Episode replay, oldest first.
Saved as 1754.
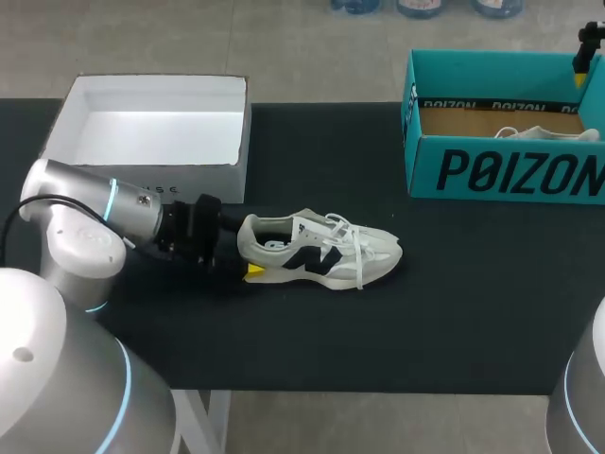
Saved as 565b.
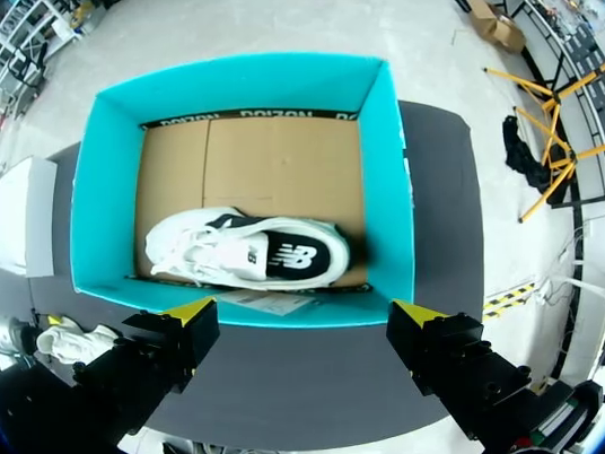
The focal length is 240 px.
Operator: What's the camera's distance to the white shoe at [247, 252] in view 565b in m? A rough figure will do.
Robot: 0.27
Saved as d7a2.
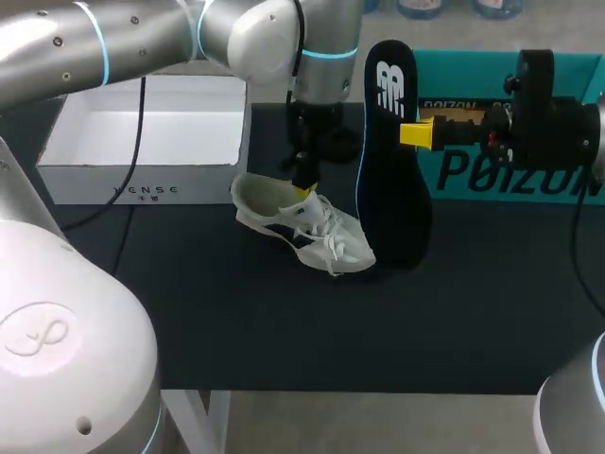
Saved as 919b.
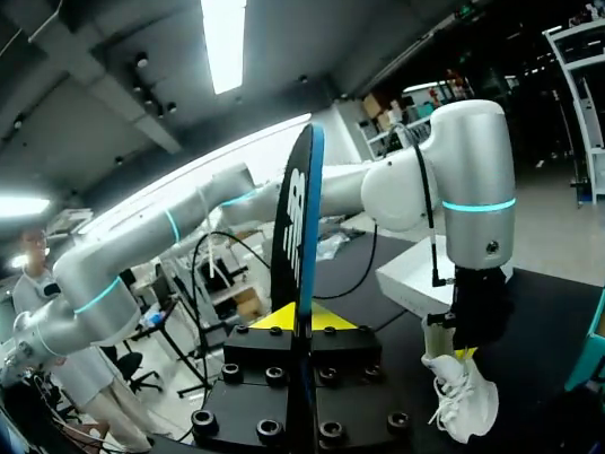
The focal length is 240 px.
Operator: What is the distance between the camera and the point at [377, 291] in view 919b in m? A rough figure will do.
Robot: 0.85
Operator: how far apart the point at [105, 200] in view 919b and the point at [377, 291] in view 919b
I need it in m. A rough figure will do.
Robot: 5.89
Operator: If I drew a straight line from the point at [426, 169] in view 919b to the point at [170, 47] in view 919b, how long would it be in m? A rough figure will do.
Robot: 3.13
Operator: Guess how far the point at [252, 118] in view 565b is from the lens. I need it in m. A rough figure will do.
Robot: 0.36
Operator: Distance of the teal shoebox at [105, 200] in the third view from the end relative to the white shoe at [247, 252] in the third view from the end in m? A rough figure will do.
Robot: 0.24
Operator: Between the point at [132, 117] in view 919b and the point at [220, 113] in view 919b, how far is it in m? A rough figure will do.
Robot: 2.45
